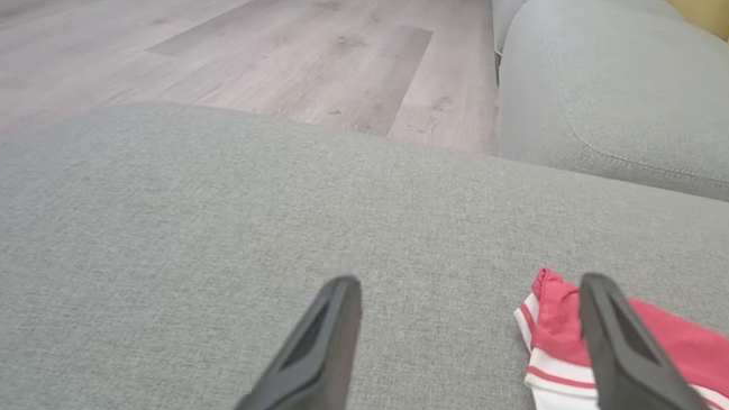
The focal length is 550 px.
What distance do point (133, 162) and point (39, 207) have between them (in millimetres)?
66

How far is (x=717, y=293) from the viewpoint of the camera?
29.7 centimetres

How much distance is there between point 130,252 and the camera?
303 mm

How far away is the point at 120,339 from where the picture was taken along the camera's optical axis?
251 mm

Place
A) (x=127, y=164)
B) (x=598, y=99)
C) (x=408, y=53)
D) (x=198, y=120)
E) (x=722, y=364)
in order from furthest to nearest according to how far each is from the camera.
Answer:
(x=408, y=53) → (x=598, y=99) → (x=198, y=120) → (x=127, y=164) → (x=722, y=364)

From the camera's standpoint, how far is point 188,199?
1.153 ft

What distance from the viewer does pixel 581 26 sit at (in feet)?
3.580

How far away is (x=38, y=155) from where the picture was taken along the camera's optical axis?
0.406 meters

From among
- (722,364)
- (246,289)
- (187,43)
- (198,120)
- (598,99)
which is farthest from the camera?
(187,43)

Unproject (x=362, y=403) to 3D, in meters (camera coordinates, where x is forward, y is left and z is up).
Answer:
(0.224, 0.001, -0.082)

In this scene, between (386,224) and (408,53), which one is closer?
(386,224)

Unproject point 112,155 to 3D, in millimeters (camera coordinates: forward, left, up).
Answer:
(402, 164, 32)

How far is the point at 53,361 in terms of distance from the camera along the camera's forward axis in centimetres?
24.2

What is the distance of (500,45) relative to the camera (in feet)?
5.754

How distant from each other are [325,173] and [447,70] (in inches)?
62.65

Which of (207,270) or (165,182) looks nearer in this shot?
(207,270)

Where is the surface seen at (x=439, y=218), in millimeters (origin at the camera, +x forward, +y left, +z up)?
(349, -48, -8)

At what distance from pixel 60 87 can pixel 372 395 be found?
1.412 metres

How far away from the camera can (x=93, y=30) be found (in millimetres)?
1764

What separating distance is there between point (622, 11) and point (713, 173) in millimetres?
844

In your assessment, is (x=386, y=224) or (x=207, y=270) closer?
(x=207, y=270)

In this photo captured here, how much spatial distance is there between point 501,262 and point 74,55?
1576 millimetres

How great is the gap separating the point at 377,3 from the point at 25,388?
2.594m
